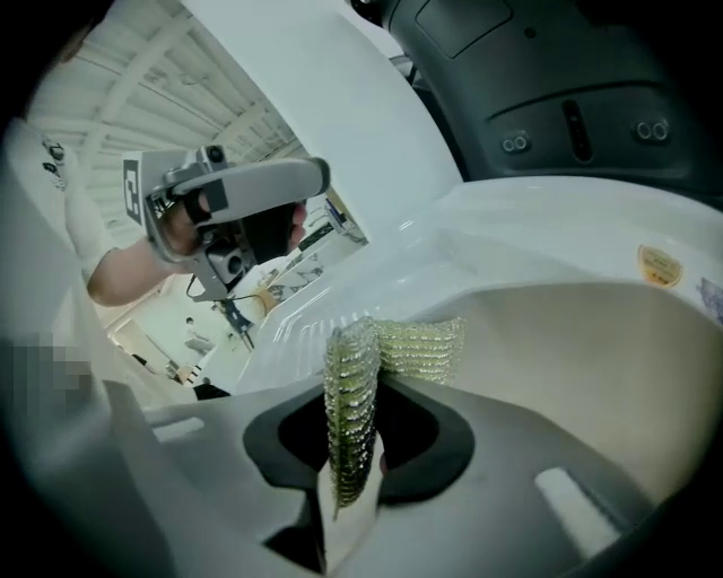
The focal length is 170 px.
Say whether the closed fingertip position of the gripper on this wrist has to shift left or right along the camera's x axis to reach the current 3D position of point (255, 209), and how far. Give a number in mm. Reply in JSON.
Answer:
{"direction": "left", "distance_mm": 57}

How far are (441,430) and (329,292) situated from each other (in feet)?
0.82

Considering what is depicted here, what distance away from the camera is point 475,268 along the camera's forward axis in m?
0.19

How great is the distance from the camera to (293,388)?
7.8cm

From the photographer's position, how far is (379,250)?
285mm

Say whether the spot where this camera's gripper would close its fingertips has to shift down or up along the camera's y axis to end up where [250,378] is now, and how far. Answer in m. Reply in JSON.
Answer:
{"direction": "down", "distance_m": 0.065}

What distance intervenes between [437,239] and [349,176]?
19.8 cm

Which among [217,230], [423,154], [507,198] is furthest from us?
[423,154]

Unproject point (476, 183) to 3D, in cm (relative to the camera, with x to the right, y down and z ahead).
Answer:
(19.1, -17.6, 22.6)

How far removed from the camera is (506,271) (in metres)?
0.14

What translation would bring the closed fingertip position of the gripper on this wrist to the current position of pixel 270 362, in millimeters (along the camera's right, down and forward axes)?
(-115, 47, 95)

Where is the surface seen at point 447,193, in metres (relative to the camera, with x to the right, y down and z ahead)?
(0.179, -0.199, 0.306)

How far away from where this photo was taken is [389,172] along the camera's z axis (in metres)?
0.28

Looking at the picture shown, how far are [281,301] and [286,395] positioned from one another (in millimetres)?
669

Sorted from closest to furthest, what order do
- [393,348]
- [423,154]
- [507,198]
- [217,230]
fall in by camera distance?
[393,348] < [217,230] < [507,198] < [423,154]

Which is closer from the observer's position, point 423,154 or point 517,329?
point 517,329

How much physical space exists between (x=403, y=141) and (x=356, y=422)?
404 mm

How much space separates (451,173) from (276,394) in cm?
43.1

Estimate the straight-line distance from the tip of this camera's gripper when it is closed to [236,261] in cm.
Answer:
14.1

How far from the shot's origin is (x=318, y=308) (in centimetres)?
27.1

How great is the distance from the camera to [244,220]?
0.427 ft

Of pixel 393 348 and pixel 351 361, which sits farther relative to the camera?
pixel 393 348

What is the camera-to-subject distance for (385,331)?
0.333ft

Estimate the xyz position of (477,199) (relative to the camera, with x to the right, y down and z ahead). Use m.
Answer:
(0.172, -0.134, 0.208)

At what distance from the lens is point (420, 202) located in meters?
0.31

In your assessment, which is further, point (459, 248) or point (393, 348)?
point (459, 248)

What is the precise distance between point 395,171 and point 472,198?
151 millimetres
